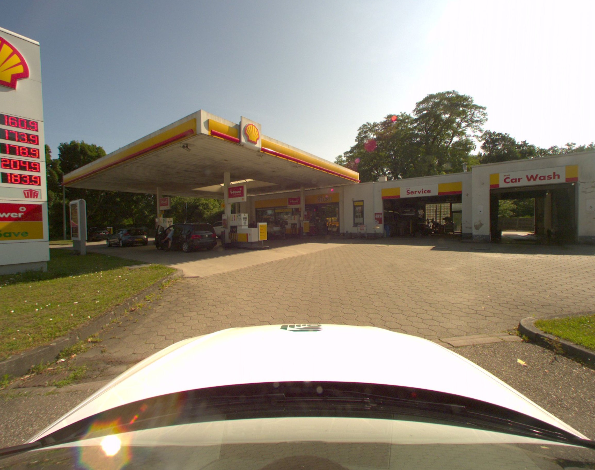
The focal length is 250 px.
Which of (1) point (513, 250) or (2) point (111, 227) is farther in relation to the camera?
(2) point (111, 227)

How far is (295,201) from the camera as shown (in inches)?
932

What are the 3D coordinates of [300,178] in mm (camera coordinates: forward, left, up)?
(18712, -260, 4210)

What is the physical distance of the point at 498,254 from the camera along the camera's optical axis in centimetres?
981

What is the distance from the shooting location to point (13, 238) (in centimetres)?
727

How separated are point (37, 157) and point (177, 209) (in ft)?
100

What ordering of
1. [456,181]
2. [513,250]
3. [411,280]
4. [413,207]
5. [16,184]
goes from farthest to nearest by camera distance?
[413,207] → [456,181] → [513,250] → [16,184] → [411,280]

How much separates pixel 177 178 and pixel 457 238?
2013cm

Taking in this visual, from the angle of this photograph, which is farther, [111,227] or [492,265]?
[111,227]

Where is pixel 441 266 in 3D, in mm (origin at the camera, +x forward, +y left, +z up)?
(8122, -4663, -1006)

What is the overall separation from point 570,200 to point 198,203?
36751mm

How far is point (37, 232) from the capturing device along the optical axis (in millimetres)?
7679

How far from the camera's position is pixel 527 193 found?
1548 cm

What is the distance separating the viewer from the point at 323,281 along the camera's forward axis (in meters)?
6.64

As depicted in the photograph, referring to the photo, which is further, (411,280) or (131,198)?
(131,198)

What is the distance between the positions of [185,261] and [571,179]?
750 inches

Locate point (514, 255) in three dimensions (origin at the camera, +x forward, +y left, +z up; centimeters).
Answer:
(948, -819, -75)

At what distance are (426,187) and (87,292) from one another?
64.0ft

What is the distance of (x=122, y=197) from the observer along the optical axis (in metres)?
34.4

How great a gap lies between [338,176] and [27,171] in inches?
619

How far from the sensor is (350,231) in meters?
21.6

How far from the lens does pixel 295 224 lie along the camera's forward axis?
2357 cm

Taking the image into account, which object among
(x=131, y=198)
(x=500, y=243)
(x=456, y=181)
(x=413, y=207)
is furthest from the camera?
(x=131, y=198)
